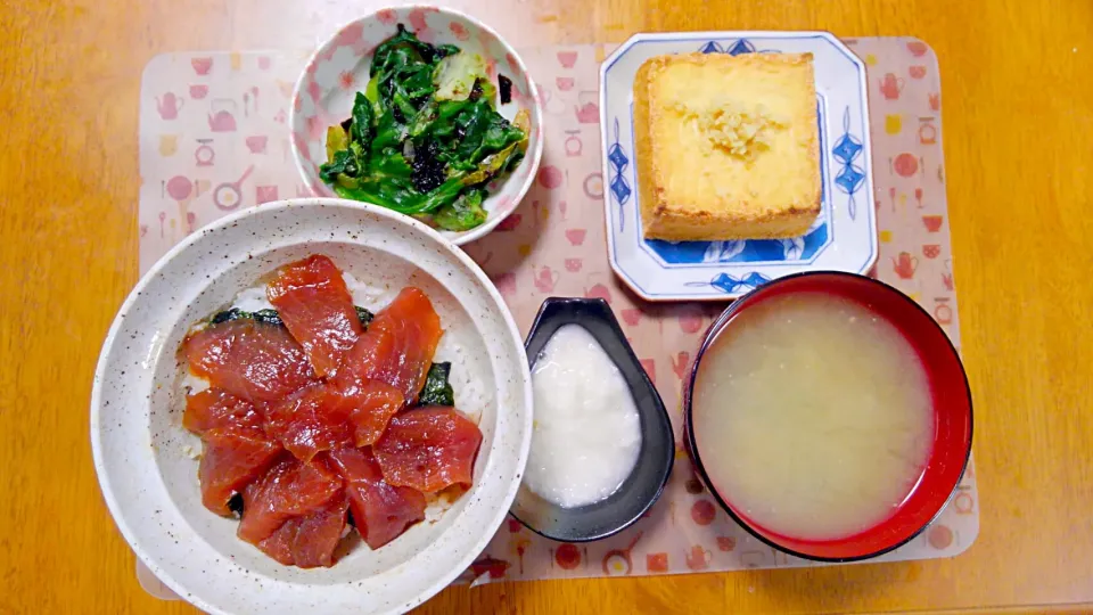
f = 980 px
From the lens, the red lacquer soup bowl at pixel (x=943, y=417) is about 41 centimeters away.
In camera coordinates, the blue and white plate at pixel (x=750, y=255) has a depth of 46 centimeters.
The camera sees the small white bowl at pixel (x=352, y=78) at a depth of 46 centimeters.
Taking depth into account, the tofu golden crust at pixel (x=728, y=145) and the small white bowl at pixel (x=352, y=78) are 18 centimeters apart.
